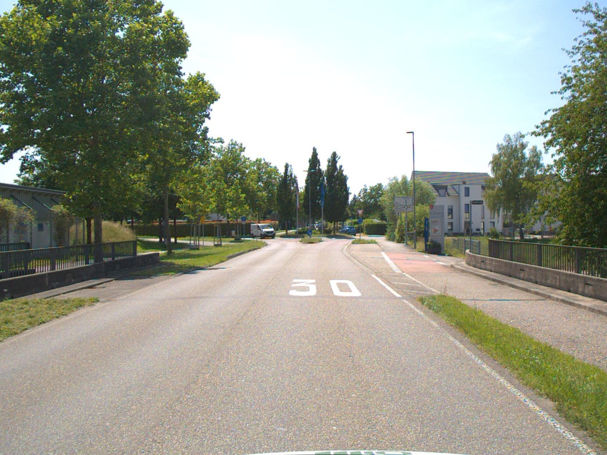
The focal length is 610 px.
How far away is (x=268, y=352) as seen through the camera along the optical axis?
7390 millimetres

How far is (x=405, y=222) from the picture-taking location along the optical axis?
56.6m

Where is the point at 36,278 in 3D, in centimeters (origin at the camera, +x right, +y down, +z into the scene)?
(-620, 114, 1455)

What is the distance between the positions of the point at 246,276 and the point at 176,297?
5412 mm

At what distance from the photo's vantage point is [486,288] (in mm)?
15066

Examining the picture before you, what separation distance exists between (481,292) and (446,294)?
1857 mm

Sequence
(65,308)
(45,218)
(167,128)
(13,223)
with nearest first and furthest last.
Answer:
(65,308), (167,128), (13,223), (45,218)

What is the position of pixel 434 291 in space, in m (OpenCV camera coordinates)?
(3.10, 1.43, 14.39)

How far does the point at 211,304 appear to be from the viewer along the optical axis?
11833 millimetres

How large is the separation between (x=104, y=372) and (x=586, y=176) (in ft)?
59.7

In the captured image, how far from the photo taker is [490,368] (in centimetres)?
648

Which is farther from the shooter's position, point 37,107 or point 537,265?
point 37,107

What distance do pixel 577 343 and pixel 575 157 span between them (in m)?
15.1

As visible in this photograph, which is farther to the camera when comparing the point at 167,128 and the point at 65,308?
the point at 167,128

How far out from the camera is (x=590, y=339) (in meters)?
8.47

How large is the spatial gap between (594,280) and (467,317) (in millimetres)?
4372

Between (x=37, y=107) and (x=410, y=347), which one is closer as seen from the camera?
(x=410, y=347)

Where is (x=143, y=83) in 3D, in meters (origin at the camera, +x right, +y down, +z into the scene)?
(-6.57, -5.63, 25.50)

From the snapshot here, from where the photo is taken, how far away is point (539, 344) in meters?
7.87

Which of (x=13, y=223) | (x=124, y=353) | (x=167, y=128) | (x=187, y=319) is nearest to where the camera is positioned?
(x=124, y=353)

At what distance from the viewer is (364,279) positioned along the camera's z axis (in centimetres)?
1740

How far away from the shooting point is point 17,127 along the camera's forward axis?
2389 cm

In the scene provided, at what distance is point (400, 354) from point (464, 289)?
7986mm
